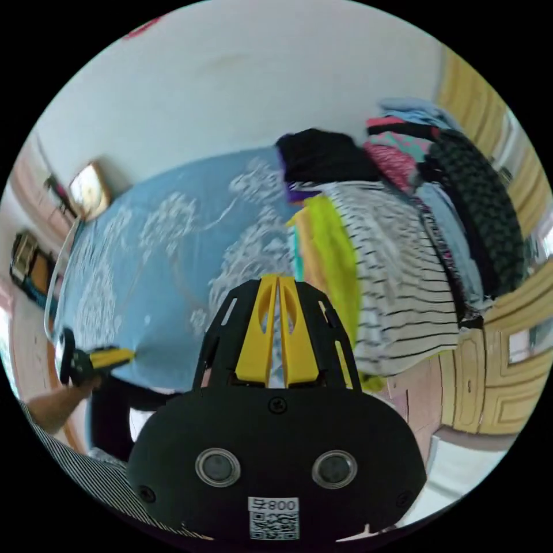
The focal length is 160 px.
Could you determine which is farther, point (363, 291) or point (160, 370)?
point (160, 370)

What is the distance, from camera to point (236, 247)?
59.0 cm

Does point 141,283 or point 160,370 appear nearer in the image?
point 160,370

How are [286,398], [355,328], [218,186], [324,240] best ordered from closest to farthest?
[286,398], [355,328], [324,240], [218,186]

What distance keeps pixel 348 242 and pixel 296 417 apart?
13.69 inches

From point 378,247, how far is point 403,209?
0.272 metres

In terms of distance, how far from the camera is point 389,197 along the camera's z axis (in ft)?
1.431

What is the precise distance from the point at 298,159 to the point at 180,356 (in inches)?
34.88

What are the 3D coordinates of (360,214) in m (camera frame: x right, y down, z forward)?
(0.206, -0.169, 0.356)

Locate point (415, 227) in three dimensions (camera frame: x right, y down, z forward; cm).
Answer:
(46.0, -18.2, 41.1)

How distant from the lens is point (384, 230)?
13.69 inches

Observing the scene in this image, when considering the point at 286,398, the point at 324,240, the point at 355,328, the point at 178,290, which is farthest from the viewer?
the point at 178,290

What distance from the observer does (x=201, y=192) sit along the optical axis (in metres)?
0.748

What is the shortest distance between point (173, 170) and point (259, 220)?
0.949 metres

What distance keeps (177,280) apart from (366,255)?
621 mm

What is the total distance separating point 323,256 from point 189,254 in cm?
52.3

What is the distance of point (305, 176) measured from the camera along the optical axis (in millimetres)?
547

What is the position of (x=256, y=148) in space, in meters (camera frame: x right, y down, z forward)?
(-0.161, -0.951, 0.925)

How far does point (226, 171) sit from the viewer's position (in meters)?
0.812

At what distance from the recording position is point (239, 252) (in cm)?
58.1

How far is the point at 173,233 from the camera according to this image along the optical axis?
0.648 m

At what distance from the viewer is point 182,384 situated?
1.313ft
